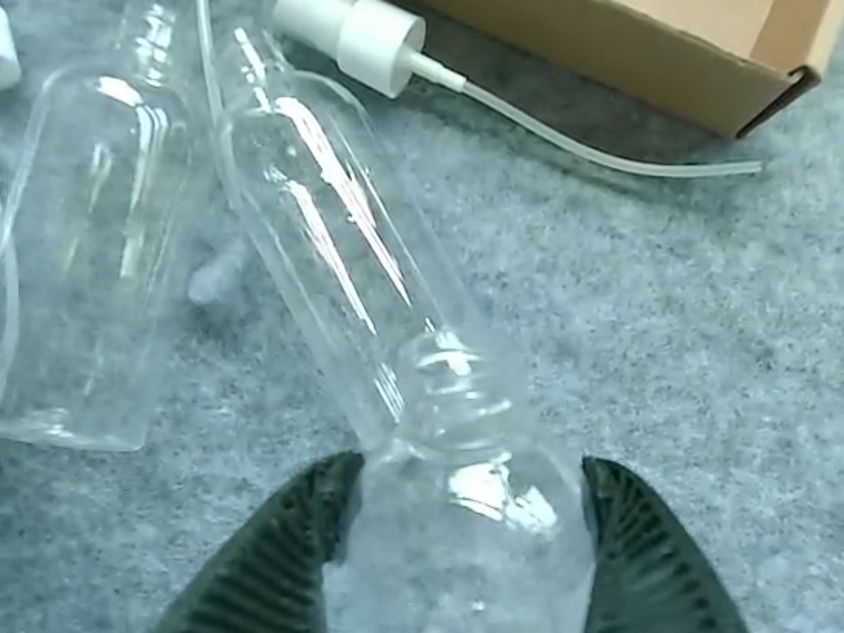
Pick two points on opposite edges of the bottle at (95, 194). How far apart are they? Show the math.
Physical size ≈ 12.3 cm
Edges: (54, 444), (125, 15)
Apparent size = √((125 - 54)² + (444 - 15)²) = 435 px
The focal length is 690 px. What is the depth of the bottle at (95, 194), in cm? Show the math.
Depth = focal length · physical size / apparent size = 690 · 12.3 / 435 = 19.5 cm
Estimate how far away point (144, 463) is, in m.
0.19
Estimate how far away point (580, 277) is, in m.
0.21
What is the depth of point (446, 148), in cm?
20.7
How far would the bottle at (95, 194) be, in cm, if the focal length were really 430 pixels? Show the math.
Depth = focal length · physical size / apparent size = 430 · 12.3 / 435 = 12.2 cm
